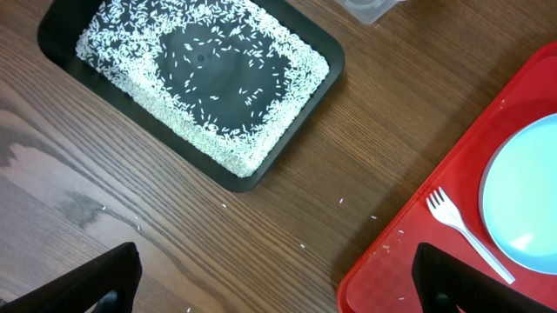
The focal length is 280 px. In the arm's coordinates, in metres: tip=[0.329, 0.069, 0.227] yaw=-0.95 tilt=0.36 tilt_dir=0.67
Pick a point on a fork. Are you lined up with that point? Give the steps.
Fork: pixel (444, 209)
Spot straight below the gripper: (281, 166)
Error right in the image ~ 0.190 m
Error up in the image ~ -0.047 m
Image right, in the arm's axes = (cos(yaw), sin(yaw)) = (cos(-0.95), sin(-0.95)) = (0.582, -0.813)
Image up, in the arm's axes = (-sin(yaw), cos(yaw)) = (0.813, 0.582)
Move = error right * image right + error up * image up = 0.190 * (0.582, -0.813) + (-0.047) * (0.813, 0.582) = (0.072, -0.182) m
New position = tip + move = (0.329, 0.069) + (0.072, -0.182) = (0.401, -0.113) m
Length of the move = sqrt(0.072**2 + (-0.182)**2) = 0.196 m
Lined up (within 0.02 m)? 0.196 >= 0.02, so no
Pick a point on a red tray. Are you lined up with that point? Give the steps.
Red tray: pixel (376, 289)
Spot straight below the gripper: (281, 166)
Error right in the image ~ 0.118 m
Error up in the image ~ -0.152 m
Image right, in the arm's axes = (cos(yaw), sin(yaw)) = (cos(-0.95), sin(-0.95)) = (0.582, -0.813)
Image up, in the arm's axes = (-sin(yaw), cos(yaw)) = (0.813, 0.582)
Move = error right * image right + error up * image up = 0.118 * (0.582, -0.813) + (-0.152) * (0.813, 0.582) = (-0.055, -0.184) m
New position = tip + move = (0.329, 0.069) + (-0.055, -0.184) = (0.274, -0.115) m
Length of the move = sqrt((-0.055)**2 + (-0.184)**2) = 0.192 m
Lined up (within 0.02 m)? 0.192 >= 0.02, so no
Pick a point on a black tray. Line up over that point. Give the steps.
Black tray: pixel (70, 13)
Spot straight below the gripper: (281, 166)
Error right in the image ~ -0.224 m
Error up in the image ~ 0.165 m
Image right, in the arm's axes = (cos(yaw), sin(yaw)) = (cos(-0.95), sin(-0.95)) = (0.582, -0.813)
Image up, in the arm's axes = (-sin(yaw), cos(yaw)) = (0.813, 0.582)
Move = error right * image right + error up * image up = -0.224 * (0.582, -0.813) + 0.165 * (0.813, 0.582) = (0.004, 0.278) m
New position = tip + move = (0.329, 0.069) + (0.004, 0.278) = (0.333, 0.347) m
Length of the move = sqrt(0.004**2 + 0.278**2) = 0.278 m
Lined up before the move (within 0.02 m)? 0.278 >= 0.02, so no
